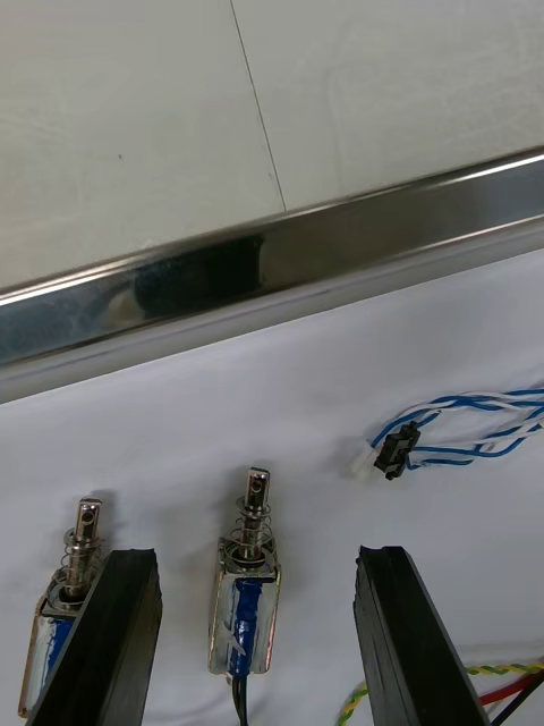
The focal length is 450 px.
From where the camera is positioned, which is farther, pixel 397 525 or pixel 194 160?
pixel 397 525

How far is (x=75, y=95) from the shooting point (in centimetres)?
9.2

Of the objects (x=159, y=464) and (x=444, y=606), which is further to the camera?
(x=444, y=606)

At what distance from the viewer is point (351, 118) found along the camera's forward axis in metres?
0.101

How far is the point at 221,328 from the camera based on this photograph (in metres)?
0.103

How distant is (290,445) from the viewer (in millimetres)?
114

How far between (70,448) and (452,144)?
11.7 centimetres

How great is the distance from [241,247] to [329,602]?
107 millimetres

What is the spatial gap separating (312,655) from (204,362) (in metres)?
0.095

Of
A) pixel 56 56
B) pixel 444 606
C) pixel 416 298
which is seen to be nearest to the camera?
pixel 56 56

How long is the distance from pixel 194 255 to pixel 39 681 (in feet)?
0.356

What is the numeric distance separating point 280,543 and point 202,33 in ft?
0.406

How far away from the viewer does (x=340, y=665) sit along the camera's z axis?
0.133m

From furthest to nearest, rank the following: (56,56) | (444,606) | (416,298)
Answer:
(444,606), (416,298), (56,56)

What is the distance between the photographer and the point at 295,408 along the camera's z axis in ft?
0.369

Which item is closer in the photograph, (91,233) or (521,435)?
(91,233)

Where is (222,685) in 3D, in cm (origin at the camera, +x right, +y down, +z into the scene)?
(-1.1, 9.7, 12.9)

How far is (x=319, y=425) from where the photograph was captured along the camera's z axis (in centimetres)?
11.4

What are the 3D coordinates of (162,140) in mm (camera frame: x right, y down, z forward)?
(-21, -46, 96)

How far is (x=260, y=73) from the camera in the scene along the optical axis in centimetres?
9.6

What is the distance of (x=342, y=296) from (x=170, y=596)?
0.300 ft

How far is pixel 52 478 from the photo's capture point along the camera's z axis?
0.353ft

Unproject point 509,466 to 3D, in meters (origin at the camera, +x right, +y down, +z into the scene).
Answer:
(0.070, 0.033, 0.125)
